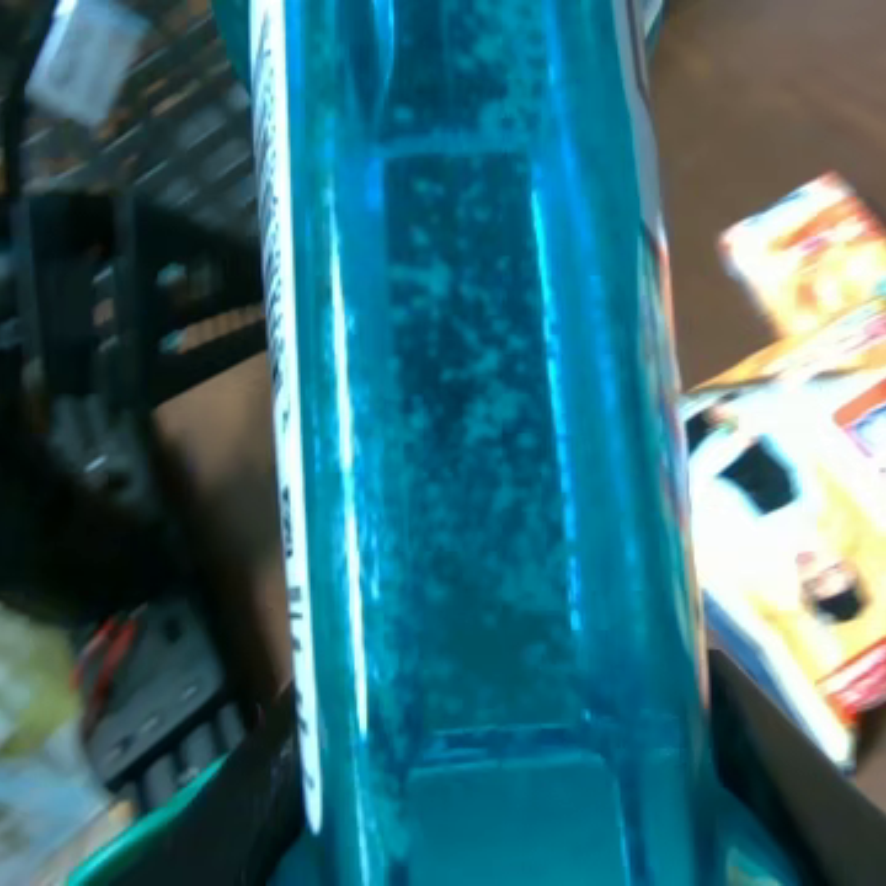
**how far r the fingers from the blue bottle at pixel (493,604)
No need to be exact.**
4 cm

